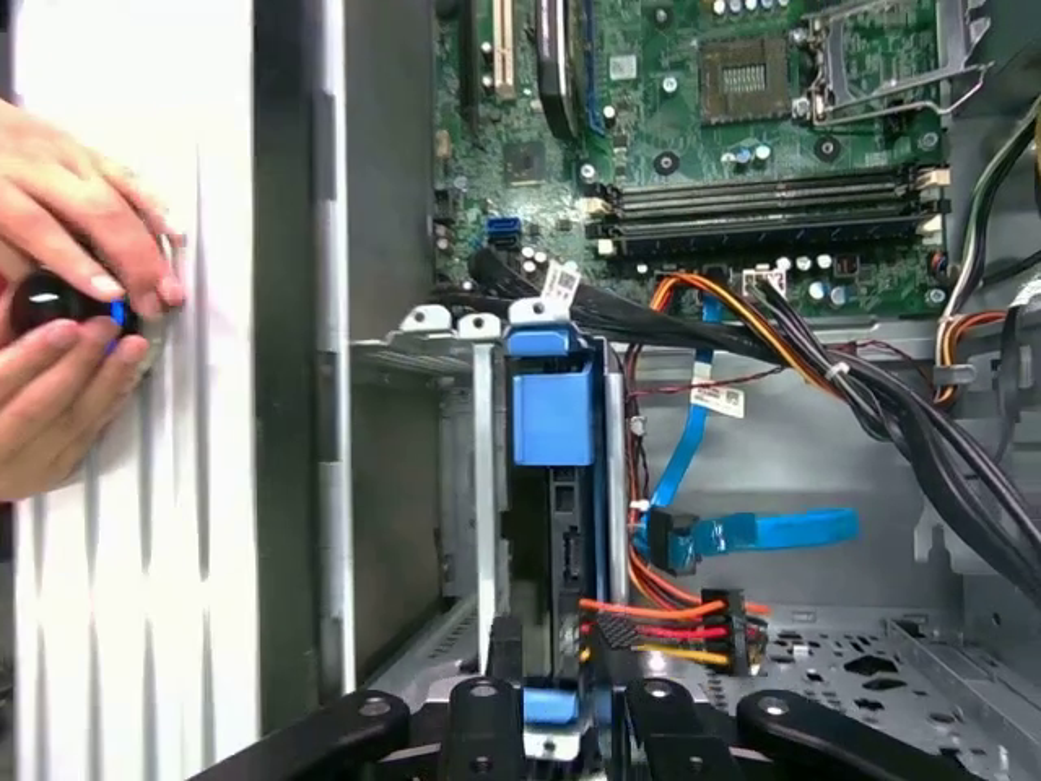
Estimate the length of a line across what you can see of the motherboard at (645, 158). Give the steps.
Physical span: about 24.4 cm
Edge pixels: (435, 158), (944, 158)
Span in pixels = 944 - 435 = 509 px
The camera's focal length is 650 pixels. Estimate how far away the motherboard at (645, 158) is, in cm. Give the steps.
Depth = focal length * physical span / span in pixels = 650 * 24.4 / 509 = 31.2 cm
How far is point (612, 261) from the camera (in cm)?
32.0
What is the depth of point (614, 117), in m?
0.32
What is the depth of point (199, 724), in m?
0.38
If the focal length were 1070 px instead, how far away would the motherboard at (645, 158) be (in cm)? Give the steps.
Depth = focal length * physical span / span in pixels = 1070 * 24.4 / 509 = 51.3 cm
